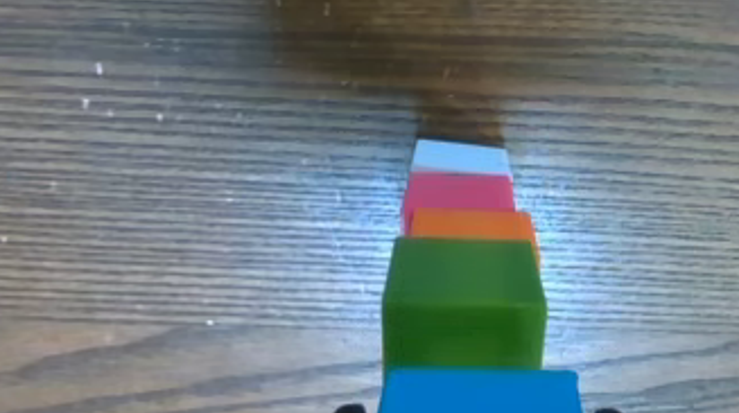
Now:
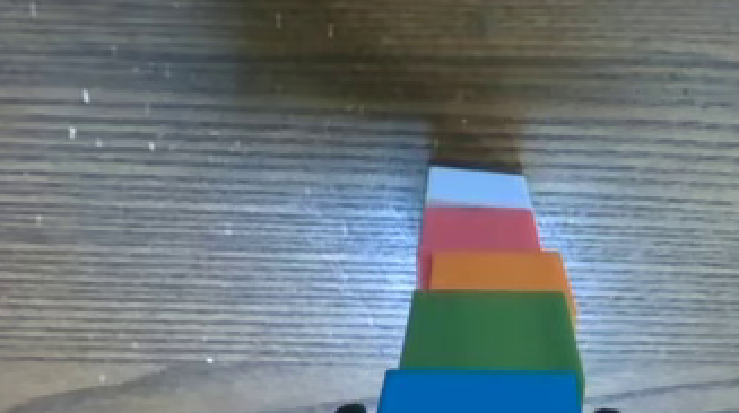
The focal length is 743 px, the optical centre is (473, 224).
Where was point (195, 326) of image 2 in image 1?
[196, 289]
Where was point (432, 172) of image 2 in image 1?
[420, 144]
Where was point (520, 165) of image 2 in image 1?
[503, 139]
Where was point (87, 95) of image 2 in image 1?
[100, 68]
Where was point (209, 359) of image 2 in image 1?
[209, 322]
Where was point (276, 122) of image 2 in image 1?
[275, 96]
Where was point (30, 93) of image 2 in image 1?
[47, 66]
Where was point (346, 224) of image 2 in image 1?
[340, 193]
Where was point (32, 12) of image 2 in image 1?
out of view
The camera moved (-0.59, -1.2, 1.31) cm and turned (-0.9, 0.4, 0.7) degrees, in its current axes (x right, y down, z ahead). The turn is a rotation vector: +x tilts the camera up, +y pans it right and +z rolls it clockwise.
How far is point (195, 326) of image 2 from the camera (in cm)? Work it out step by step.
In image 1: (196, 289)
Lens distortion: small
Corrected for the turn = (196, 289) rotated by (0.9, -0.4, -0.7) degrees = (191, 281)
Parallax in y = 281 - 326 = -45 px
Pixels from centre = 281 - 224 = 57 px
Depth = (focal length × move down - pixels from centre × move ahead) / parallax = (743 × (-1.2) - 57 × 1.31) / (-45) = (-891.6 - 74.67) / (-45) = -966.27 / (-45) = 21.5 cm
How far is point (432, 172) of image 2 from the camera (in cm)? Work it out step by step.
In image 1: (420, 144)
Lens distortion: small
Corrected for the turn = (420, 144) rotated by (0.9, -0.4, -0.7) degrees = (414, 133)
Parallax in y = 133 - 172 = -39 px
Pixels from centre = 133 - 224 = -91 px
Depth = (focal length × move down - pixels from centre × move ahead) / parallax = (743 × (-1.2) - (-91) × 1.31) / (-39) = (-891.6 - (-119.21)) / (-39) = -772.39 / (-39) = 19.8 cm
